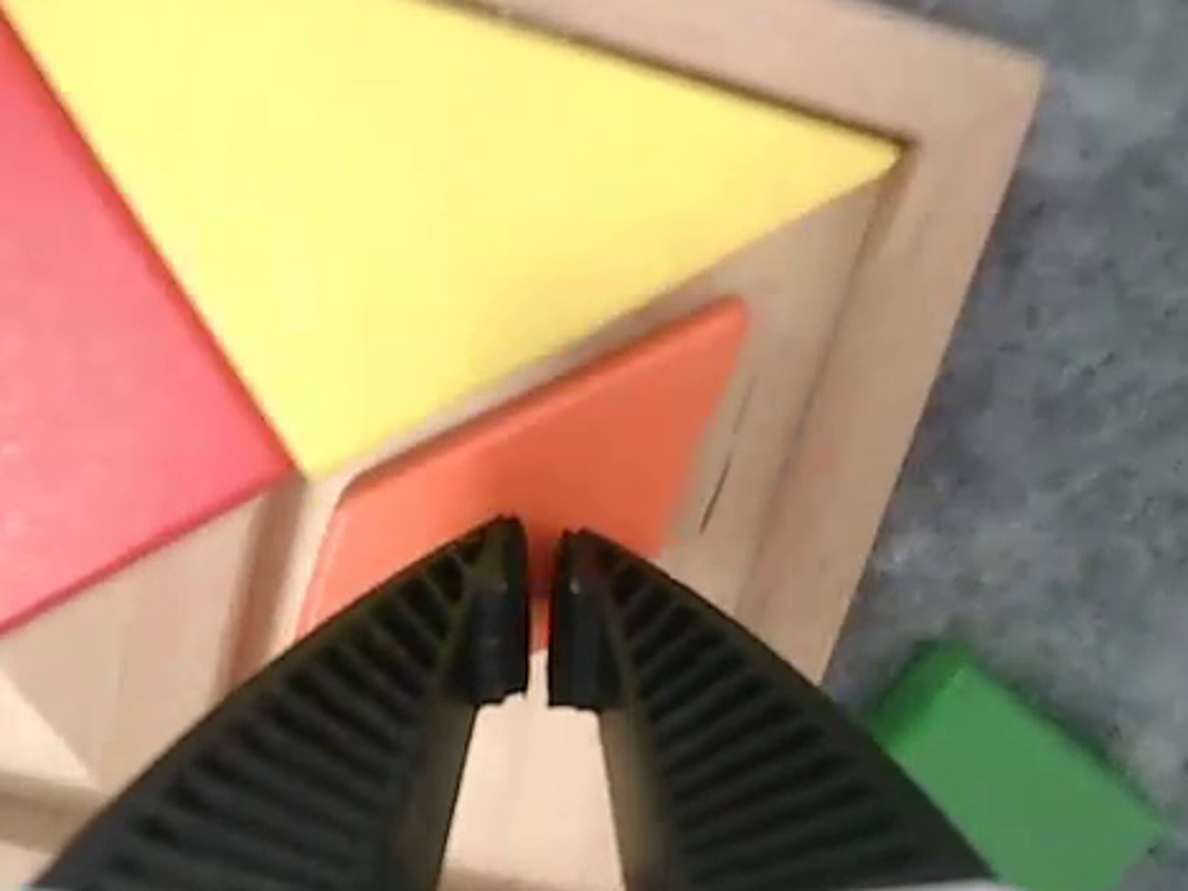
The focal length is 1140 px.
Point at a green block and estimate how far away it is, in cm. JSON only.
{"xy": [1049, 813], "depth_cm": 13.3}
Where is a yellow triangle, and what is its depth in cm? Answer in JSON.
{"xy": [399, 191], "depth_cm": 11.2}
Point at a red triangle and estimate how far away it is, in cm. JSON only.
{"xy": [21, 412], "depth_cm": 11.5}
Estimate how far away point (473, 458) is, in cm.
12.3
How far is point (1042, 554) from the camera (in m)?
0.135
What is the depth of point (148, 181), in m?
0.110
